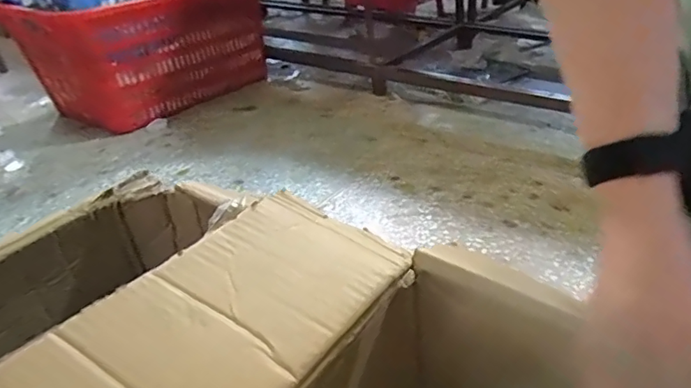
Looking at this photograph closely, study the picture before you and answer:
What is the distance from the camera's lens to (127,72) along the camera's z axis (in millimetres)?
1477

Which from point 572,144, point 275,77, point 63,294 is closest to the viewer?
point 63,294

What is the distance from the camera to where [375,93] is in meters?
1.587

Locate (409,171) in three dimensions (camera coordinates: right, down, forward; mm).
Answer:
(159, -52, 1184)

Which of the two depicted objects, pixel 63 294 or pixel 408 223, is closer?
pixel 63 294

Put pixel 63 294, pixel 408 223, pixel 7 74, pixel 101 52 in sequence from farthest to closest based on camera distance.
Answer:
pixel 7 74
pixel 101 52
pixel 408 223
pixel 63 294

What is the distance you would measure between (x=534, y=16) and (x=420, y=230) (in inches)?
59.09

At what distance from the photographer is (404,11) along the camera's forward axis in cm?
204.8

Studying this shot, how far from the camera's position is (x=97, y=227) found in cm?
61.7

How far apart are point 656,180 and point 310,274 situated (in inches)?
9.92

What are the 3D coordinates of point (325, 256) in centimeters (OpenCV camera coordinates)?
(-1.3, 5.0, 41.3)

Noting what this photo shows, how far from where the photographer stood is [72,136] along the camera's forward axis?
5.241 ft

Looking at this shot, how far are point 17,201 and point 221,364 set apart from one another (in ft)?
3.791

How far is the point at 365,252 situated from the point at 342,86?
4.356ft

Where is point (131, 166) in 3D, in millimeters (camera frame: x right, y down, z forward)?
(-510, -66, 1385)

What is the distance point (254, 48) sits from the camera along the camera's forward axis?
1.735 metres

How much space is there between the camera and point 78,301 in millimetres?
624

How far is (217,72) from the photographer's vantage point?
1675 millimetres

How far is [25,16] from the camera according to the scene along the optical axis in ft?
4.894

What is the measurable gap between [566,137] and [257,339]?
117.8 centimetres

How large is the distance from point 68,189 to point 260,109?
0.534 m

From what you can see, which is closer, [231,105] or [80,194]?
[80,194]

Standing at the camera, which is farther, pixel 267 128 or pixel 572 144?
pixel 267 128
